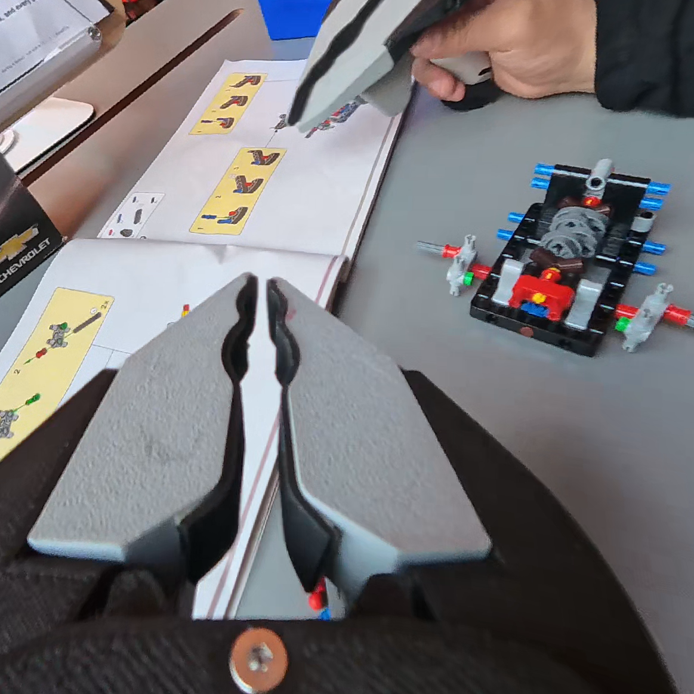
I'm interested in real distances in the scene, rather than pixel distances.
Please estimate how far the point at (627, 610) lies from the point at (194, 363). Answer in a sentence.
Answer: Between the point at (627, 610) and the point at (194, 363), the distance is 7.5 centimeters.
Which object has the greater depth, the point at (194, 363) or the point at (366, 334)? Answer in a sentence.
Answer: Of the two, the point at (194, 363) and the point at (366, 334), the farther is the point at (366, 334).
Depth reading at the point at (627, 610)? Answer in a sentence.
Answer: The point at (627, 610) sits 6.6 centimeters from the camera.
Ranking the point at (29, 141) and the point at (264, 653) by distance from the camera, which comes out farther? Answer in a sentence.
Answer: Depth comparison of the point at (29, 141) and the point at (264, 653): the farther is the point at (29, 141).
How far is the point at (370, 112) from me, looking through this camera? Answer in a sentence.
Answer: The estimated depth of the point at (370, 112) from the camera is 37.3 centimeters.
So how far is the point at (370, 112) from the point at (264, 653)? Answer in a sentence.
Answer: As the crow flies, the point at (370, 112) to the point at (264, 653) is 38.7 centimeters.
Any idea how far the point at (134, 534) is from the point at (366, 334)? Answer in a sentence.
Answer: The distance separating the point at (134, 534) and the point at (366, 334) is roughly 19.9 centimeters.
How far into the scene is the point at (134, 534), counting from the camera? Answer in a sentence.
Answer: From the viewpoint of this photo, the point at (134, 534) is 6.3 centimeters away.
